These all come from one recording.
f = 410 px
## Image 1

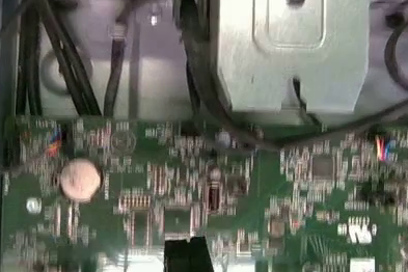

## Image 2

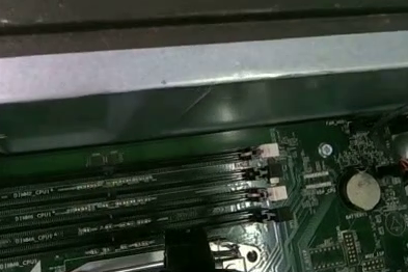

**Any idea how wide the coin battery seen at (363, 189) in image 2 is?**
The span of the coin battery seen at (363, 189) in image 2 from edge to edge is 0.8 in.

